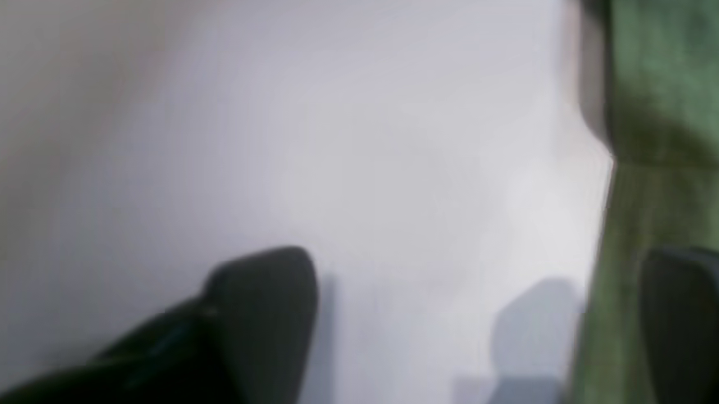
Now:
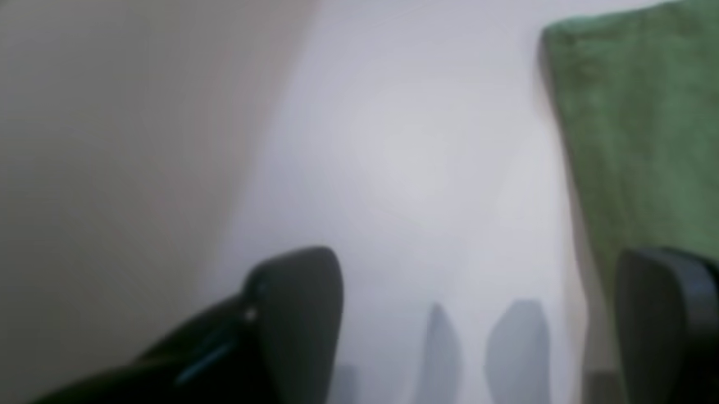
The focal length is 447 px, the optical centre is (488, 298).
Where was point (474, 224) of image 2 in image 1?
[362, 365]
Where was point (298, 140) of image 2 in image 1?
[131, 225]
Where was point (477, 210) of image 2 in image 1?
[369, 347]
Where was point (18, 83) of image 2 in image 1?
out of view
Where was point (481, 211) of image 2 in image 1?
[374, 350]
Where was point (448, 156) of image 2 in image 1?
[339, 276]
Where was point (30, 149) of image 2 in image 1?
out of view
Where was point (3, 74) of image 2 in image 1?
out of view
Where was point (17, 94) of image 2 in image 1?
out of view
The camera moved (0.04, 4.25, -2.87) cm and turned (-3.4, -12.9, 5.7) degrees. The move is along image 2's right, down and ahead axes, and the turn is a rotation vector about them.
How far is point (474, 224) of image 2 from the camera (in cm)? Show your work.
In image 1: (362, 365)
Lens distortion: small
Corrected for the turn = (362, 365) rotated by (3.4, 12.9, -5.7) degrees = (472, 343)
Shift in y = 343 - 224 = 119 px
Pixels from centre = 343 - 298 = 45 px
Depth = (focal length * move down - pixels from centre * move ahead) / shift = (447 * 4.25 - 45 * (-2.87)) / 119 = (1899.75 - (-129.15)) / 119 = 2028.9 / 119 = 17.0 cm
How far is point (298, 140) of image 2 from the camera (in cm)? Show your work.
In image 1: (131, 225)
Lens distortion: small
Corrected for the turn = (131, 225) rotated by (3.4, 12.9, -5.7) degrees = (265, 236)
Shift in y = 236 - 140 = 96 px
Pixels from centre = 236 - 298 = -62 px
Depth = (focal length * move down - pixels from centre * move ahead) / shift = (447 * 4.25 - (-62) * (-2.87)) / 96 = (1899.75 - 177.94) / 96 = 1721.81 / 96 = 17.9 cm
